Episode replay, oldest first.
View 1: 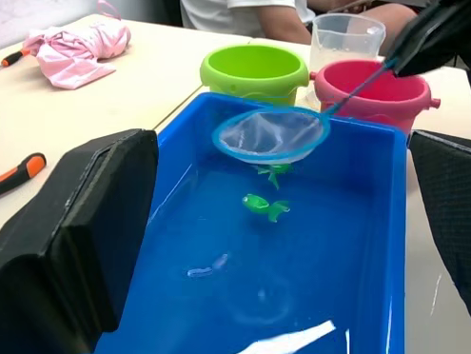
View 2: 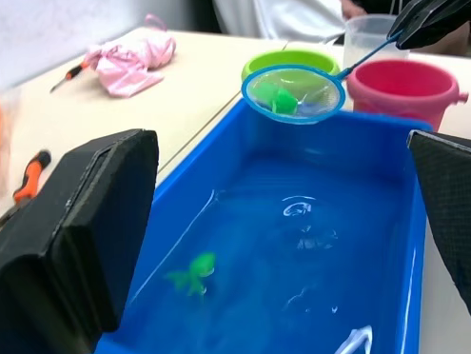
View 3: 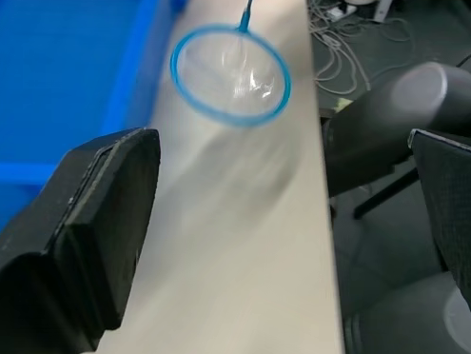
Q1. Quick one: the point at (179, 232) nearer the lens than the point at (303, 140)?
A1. Yes

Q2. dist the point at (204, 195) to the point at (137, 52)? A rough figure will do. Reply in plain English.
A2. distance from the point at (204, 195) to the point at (137, 52) is roughly 11cm

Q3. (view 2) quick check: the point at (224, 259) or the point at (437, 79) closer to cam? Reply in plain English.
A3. Of the point at (224, 259) and the point at (437, 79), the one in front from the camera's view is the point at (224, 259).

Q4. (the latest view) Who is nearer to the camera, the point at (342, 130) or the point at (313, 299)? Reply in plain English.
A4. The nearer to the camera, of the point at (342, 130) and the point at (313, 299), is the point at (313, 299).

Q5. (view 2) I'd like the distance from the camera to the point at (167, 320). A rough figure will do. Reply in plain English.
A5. The image puts the point at (167, 320) at a depth of 26cm.

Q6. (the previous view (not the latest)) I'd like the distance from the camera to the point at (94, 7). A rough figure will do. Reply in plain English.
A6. The point at (94, 7) lies at roughly 78cm from the camera.

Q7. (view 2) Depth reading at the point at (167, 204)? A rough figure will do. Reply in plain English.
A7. The point at (167, 204) is at a depth of 29cm.

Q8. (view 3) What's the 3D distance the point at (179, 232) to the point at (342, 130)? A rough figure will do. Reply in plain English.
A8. Going straight from the point at (179, 232) to the point at (342, 130) covers 29cm.

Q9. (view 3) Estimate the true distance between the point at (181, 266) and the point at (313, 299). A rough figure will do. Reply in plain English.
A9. The distance separating the point at (181, 266) and the point at (313, 299) is roughly 9cm.

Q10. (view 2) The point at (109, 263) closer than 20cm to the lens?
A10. Yes

